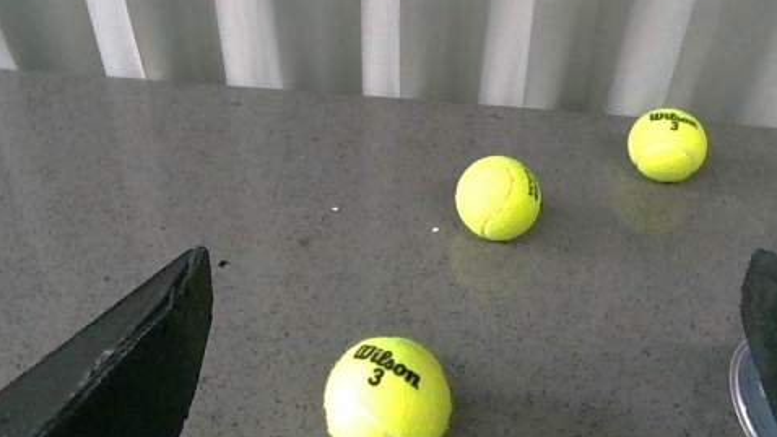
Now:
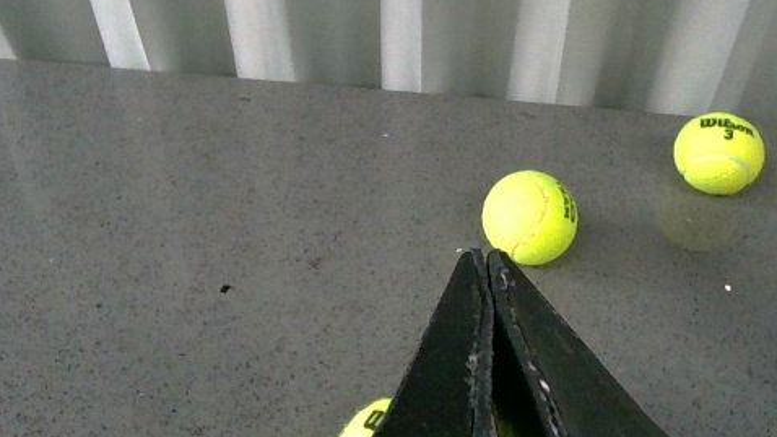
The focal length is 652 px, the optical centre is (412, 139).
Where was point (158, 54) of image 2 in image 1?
[153, 62]
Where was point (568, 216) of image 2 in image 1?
[532, 194]
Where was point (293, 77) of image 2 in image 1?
[280, 84]
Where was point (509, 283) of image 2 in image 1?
on the gripper
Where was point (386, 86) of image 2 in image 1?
[366, 92]
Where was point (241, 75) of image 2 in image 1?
[231, 83]
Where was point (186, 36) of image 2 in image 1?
[179, 46]
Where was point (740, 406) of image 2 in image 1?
[683, 354]
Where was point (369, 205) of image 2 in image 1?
[353, 193]
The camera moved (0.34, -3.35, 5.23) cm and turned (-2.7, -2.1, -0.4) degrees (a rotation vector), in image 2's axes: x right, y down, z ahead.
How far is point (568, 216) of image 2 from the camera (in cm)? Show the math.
In image 1: (532, 194)
Lens distortion: small
Without the rotation = (532, 194) rotated by (2.7, 2.1, 0.4) degrees = (556, 164)
Disparity in y = 164 − 216 = -52 px
Pixels from centre = 164 − 139 = 25 px
Depth = (focal length × move down − pixels from centre × move ahead) ÷ disparity = (652 × (-3.35) − 25 × 5.23) ÷ (-52) = (-2184.2 − 130.75) ÷ (-52) = -2314.95 ÷ (-52) = 44.5 cm
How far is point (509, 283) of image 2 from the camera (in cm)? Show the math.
In image 1: it moves with the camera, so can't triangulate
Estimated depth ≈ 8.9 cm
